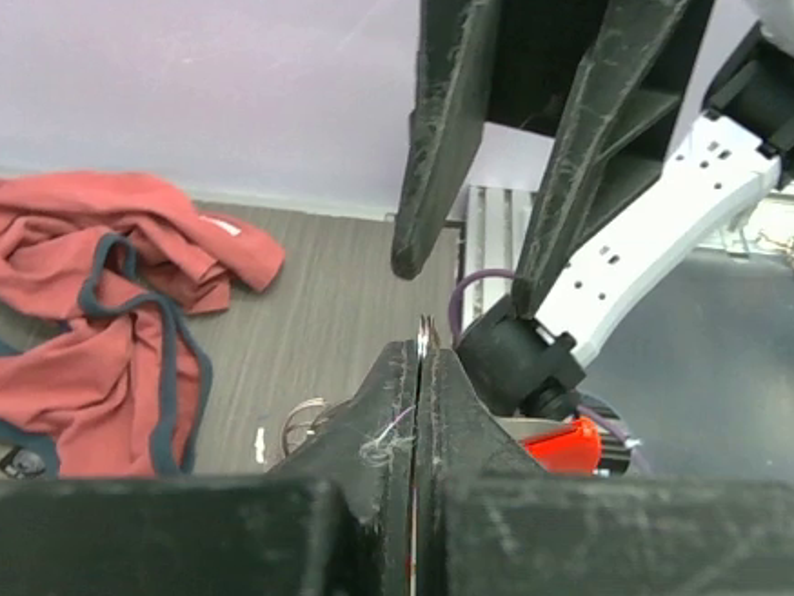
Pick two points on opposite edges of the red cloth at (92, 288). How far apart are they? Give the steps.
Physical size ≈ 26.7 cm
Opposite edges: (17, 444), (147, 174)
Size in pixels = sqrt((147 - 17)^2 + (444 - 174)^2) = 300 px
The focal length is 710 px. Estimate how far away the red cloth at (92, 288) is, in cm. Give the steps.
Depth = focal length * physical size / size in pixels = 710 * 26.7 / 300 = 63.2 cm
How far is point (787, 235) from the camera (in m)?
0.79
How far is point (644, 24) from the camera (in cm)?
15.3
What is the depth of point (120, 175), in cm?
68.1
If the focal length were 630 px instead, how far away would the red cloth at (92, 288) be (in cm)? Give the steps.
Depth = focal length * physical size / size in pixels = 630 * 26.7 / 300 = 56.1 cm
